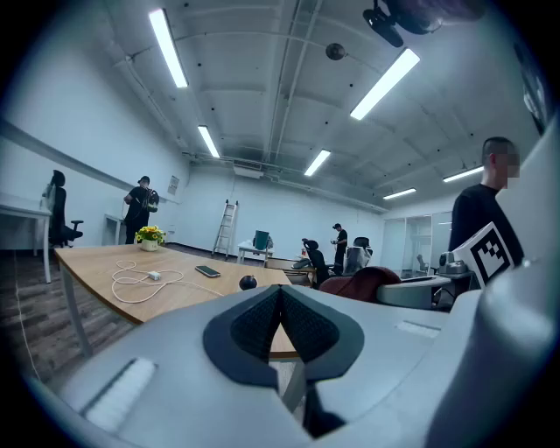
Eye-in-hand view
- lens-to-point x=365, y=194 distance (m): 4.89
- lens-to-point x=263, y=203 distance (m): 4.47
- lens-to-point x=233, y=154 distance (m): 4.09
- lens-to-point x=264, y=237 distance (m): 2.02
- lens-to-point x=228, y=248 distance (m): 4.00
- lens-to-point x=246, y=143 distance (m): 3.50
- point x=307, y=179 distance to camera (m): 4.57
